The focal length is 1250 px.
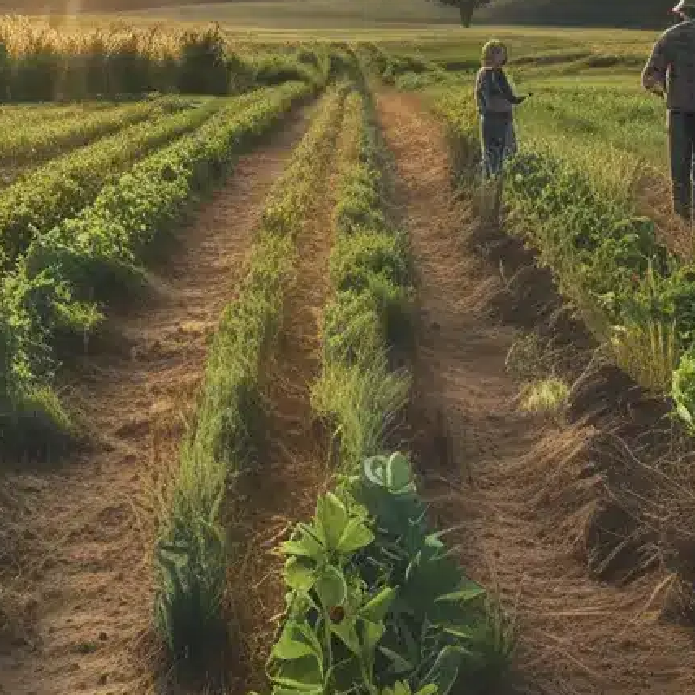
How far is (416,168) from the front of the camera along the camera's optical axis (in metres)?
19.6

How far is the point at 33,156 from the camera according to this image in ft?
61.1

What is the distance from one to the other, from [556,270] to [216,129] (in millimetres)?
12586

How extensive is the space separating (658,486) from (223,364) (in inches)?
113

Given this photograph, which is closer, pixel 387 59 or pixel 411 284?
pixel 411 284

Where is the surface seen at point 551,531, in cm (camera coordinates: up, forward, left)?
(-88, 600, -98)

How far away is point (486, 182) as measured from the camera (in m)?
14.1

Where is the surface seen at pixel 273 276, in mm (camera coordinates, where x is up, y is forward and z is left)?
(570, 10019, 598)

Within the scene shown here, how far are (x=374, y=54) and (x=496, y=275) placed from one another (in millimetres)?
50324

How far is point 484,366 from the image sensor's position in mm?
8863

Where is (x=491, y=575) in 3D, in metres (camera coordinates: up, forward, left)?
(-1.01, 5.51, -0.63)

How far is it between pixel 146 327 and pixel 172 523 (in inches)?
197

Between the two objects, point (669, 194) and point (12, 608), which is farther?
point (669, 194)

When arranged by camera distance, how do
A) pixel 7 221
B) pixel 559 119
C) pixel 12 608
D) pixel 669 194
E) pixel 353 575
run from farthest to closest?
pixel 559 119
pixel 669 194
pixel 7 221
pixel 12 608
pixel 353 575

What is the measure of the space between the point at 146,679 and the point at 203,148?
14354 mm

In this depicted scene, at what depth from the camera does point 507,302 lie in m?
10.2

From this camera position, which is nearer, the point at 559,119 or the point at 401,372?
the point at 401,372

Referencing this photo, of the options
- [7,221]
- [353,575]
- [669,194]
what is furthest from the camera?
[669,194]

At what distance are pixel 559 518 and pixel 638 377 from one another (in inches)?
59.6

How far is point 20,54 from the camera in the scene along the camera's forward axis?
32378 millimetres

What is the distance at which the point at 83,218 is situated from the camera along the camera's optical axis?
11612 millimetres

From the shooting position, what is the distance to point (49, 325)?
8.57m

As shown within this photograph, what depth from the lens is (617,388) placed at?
7265 mm
